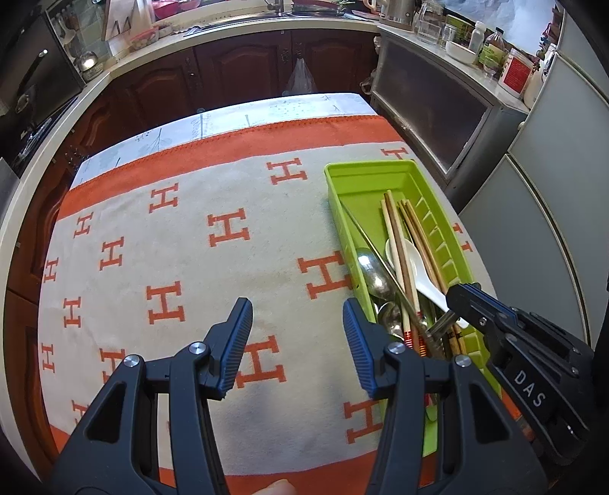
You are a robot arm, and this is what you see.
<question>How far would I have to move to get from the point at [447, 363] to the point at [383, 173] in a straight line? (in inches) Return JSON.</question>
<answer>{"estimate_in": 9.4}</answer>
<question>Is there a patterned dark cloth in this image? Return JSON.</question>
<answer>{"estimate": false}</answer>
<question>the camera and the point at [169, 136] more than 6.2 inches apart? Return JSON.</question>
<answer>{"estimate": true}</answer>
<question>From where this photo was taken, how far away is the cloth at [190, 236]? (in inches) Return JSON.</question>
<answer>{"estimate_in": 10.0}</answer>
